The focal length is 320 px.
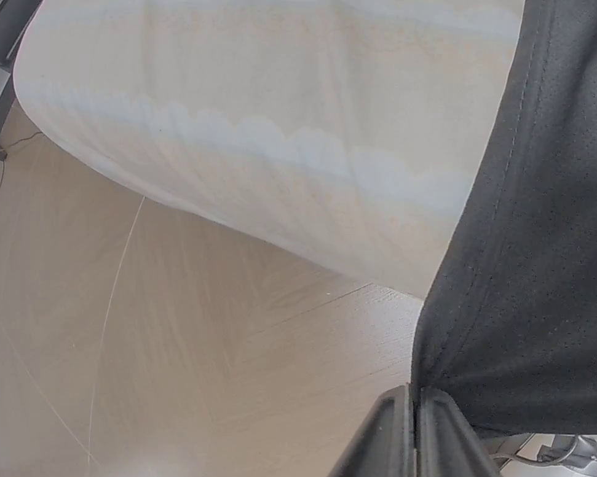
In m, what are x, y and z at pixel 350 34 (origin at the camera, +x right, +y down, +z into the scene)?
(0.017, -0.087, 0.122)

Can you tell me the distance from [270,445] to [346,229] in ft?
2.021

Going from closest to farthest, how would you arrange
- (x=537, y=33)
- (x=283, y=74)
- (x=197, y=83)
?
(x=537, y=33), (x=283, y=74), (x=197, y=83)

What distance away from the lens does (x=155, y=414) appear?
74.1 cm

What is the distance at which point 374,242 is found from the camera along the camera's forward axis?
12.6cm

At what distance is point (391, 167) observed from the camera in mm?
111

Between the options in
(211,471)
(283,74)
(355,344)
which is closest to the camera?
(283,74)

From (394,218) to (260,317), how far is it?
0.530 metres

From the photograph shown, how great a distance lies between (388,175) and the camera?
112 mm

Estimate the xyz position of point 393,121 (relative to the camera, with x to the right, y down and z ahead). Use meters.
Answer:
(0.033, -0.044, 0.110)

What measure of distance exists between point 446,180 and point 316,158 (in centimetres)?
5.2

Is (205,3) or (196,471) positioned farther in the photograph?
(196,471)

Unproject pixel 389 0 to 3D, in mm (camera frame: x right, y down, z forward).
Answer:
(33, -106, 118)

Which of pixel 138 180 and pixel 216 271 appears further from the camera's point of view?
pixel 216 271

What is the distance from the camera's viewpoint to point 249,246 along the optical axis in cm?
63.7

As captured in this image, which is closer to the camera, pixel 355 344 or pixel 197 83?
pixel 197 83

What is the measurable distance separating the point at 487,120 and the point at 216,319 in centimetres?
64.5

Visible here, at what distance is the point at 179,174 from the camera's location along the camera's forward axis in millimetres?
181

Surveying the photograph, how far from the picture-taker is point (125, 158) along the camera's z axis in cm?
22.6

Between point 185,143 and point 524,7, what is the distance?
0.550ft

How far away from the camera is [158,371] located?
2.464 feet

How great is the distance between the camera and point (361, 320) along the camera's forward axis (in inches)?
20.65

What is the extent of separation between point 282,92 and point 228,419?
0.675 meters
